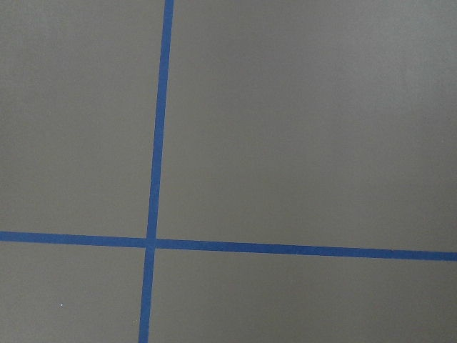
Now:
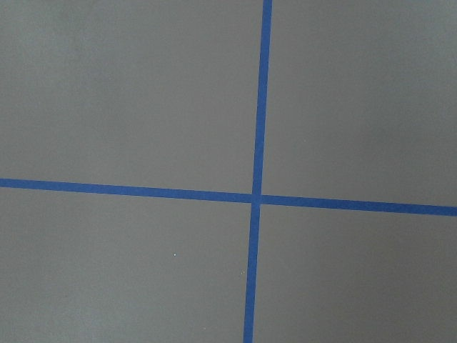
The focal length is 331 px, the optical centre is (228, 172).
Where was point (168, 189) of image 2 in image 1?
[57, 235]
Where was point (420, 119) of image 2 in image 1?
[307, 165]
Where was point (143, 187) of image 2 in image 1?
[30, 232]
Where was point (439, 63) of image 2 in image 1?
[324, 113]
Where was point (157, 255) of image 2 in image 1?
[43, 305]
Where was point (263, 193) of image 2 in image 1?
[157, 237]
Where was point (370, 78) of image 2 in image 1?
[262, 125]
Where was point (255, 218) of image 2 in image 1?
[149, 263]
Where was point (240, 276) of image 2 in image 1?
[132, 325]
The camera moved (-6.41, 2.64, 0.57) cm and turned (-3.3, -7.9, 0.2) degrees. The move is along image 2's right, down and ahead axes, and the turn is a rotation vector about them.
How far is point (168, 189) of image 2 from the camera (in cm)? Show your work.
Match in image 1: (57, 235)
Lens distortion: small
Corrected for the turn = (57, 235) rotated by (3.3, 7.9, -0.2) degrees = (113, 213)
Shift in x = 113 − 168 = -55 px
Pixels from centre = 113 − 228 = -115 px
Depth = (focal length × move right − pixels from centre × move ahead) ÷ shift = (331 × (-6.41) − (-115) × 0.57) ÷ (-55) = (-2121.71 − (-65.55)) ÷ (-55) = -2056.16 ÷ (-55) = 37.4 cm
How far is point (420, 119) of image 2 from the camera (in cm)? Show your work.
Match in image 1: (307, 165)
Lens distortion: small
Corrected for the turn = (307, 165) rotated by (3.3, 7.9, -0.2) degrees = (357, 145)
Shift in x = 357 − 420 = -63 px
Pixels from centre = 357 − 228 = 129 px
Depth = (focal length × move right − pixels from centre × move ahead) ÷ shift = (331 × (-6.41) − 129 × 0.57) ÷ (-63) = (-2121.71 − 73.53) ÷ (-63) = -2195.24 ÷ (-63) = 34.8 cm
